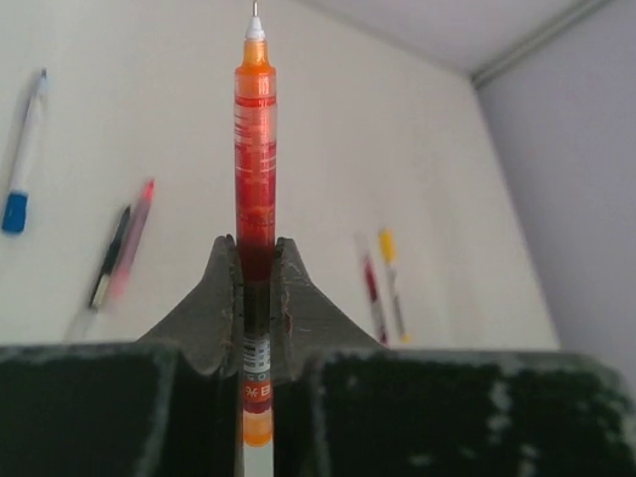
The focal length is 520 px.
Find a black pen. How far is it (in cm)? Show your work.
Pixel: (101, 285)
Opposite edges: (93, 310), (126, 205)
Apparent size = sqrt((126 - 93)^2 + (310 - 205)^2) = 110 px
Actual size ≈ 10.1 cm
Depth = focal length * actual size / apparent size = 520 * 10.1 / 110 = 47.7 cm
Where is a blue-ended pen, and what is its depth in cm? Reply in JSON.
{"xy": [15, 214], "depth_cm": 41.8}
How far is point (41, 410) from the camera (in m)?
0.032
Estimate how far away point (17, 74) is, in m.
0.485
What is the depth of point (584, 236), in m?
0.864
